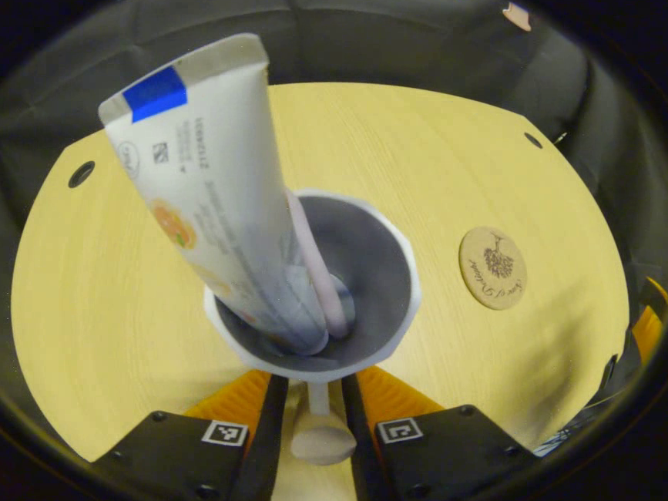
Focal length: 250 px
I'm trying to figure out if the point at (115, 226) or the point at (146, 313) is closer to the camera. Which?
the point at (146, 313)
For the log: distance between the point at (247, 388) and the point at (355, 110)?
about 0.373 metres
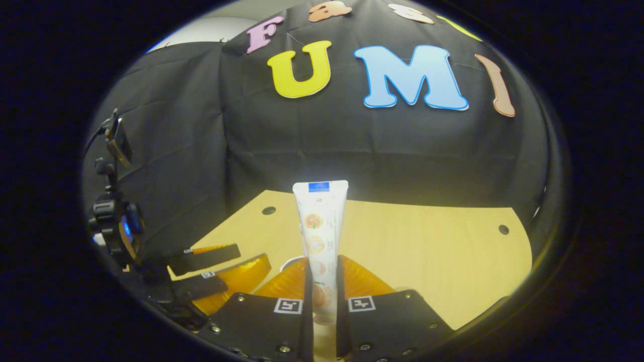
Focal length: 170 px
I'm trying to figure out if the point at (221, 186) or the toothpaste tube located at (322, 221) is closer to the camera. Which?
the toothpaste tube located at (322, 221)
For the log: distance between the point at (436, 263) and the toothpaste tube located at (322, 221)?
about 0.351 metres
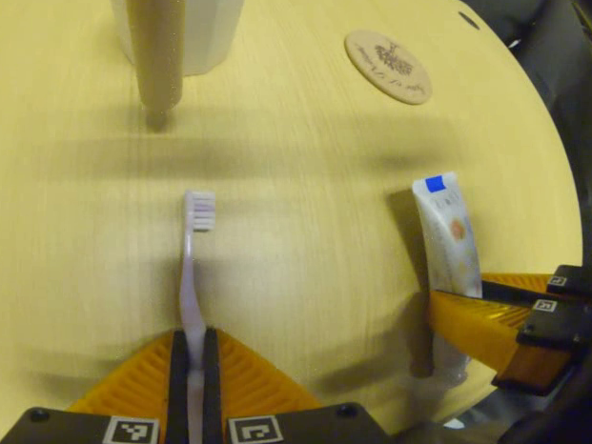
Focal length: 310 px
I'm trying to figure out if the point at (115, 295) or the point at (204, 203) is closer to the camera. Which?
the point at (115, 295)
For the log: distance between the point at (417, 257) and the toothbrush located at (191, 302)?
about 0.157 metres
